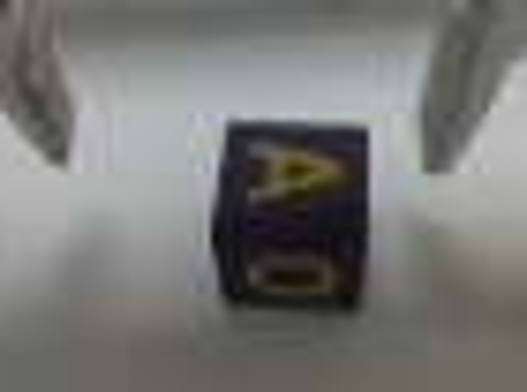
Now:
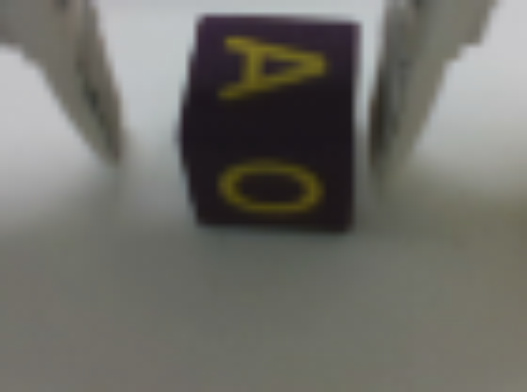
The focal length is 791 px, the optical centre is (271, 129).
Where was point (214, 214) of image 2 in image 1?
[241, 297]
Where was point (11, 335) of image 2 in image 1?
out of view
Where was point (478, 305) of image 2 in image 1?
[474, 378]
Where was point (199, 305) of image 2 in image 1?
[229, 379]
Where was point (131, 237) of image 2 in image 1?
[167, 316]
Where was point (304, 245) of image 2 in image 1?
[321, 322]
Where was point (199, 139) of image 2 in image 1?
[231, 238]
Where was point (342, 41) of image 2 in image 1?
[356, 146]
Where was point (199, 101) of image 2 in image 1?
[230, 204]
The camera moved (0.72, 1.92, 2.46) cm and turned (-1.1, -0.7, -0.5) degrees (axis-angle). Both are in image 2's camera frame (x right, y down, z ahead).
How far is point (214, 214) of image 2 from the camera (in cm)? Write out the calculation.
Same point in image 1: (241, 297)
Lens distortion: small
Without the rotation = (241, 297) rotated by (1.1, 0.7, 0.5) degrees = (249, 281)
Disparity in y = 281 - 214 = 67 px
Pixels from centre = 281 - 129 = 152 px
Depth = (focal length * move down - pixels from centre * move ahead) / disparity = (791 * 1.92 - 152 * 2.46) / 67 = (1518.72 - 373.92) / 67 = 1144.8 / 67 = 17.1 cm
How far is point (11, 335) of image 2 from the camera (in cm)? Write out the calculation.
Same point in image 1: out of view, so can't triangulate
Estimated depth: about 16.8 cm
